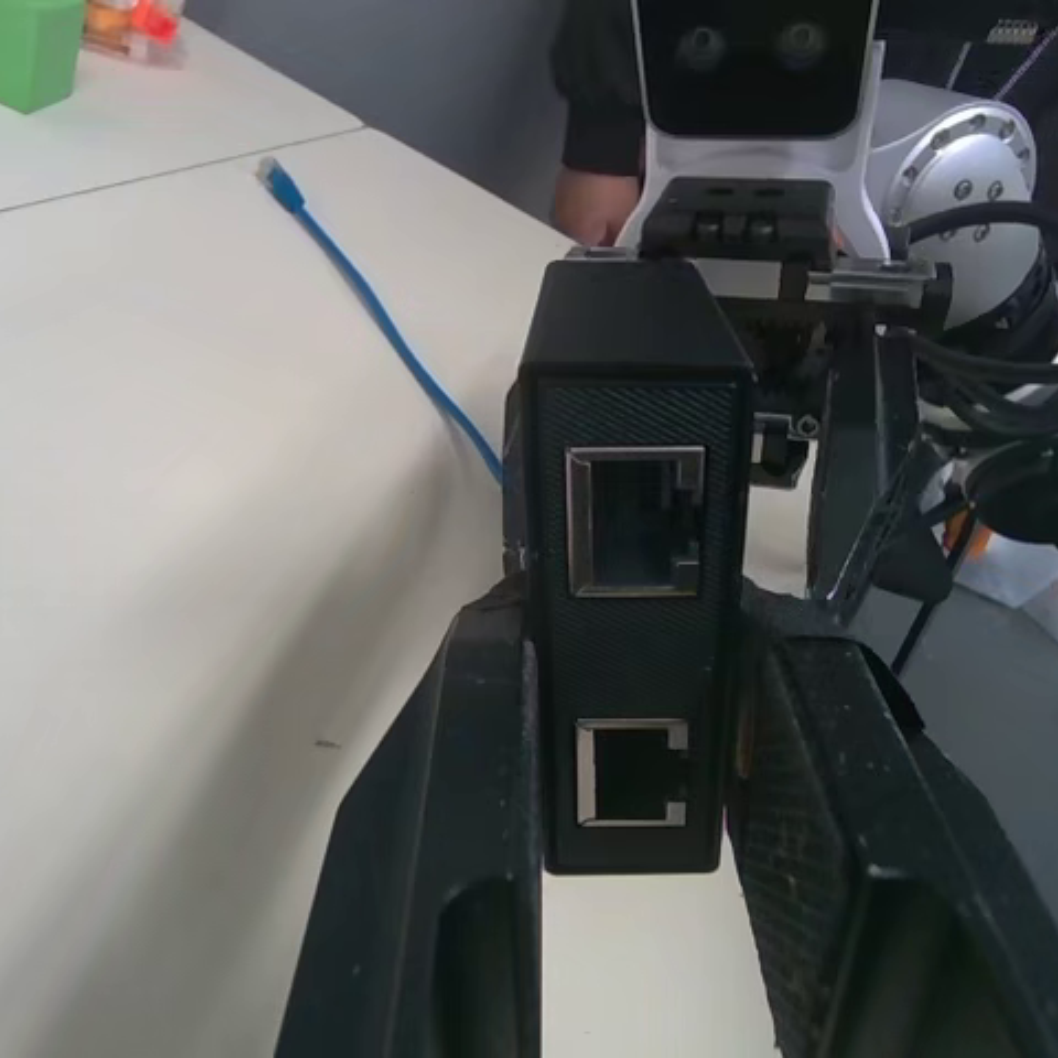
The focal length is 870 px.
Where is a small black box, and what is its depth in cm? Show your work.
Pixel: (633, 532)
Edge pixels: (527, 565), (739, 565)
Span in pixels = 739 - 527 = 212 px
True span ≈ 2.0 cm
Depth = focal length × true span / span in pixels = 870 × 2.0 / 212 = 8.2 cm
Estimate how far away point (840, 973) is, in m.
0.062
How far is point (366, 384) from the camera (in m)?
0.361
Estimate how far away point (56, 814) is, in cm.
18.1
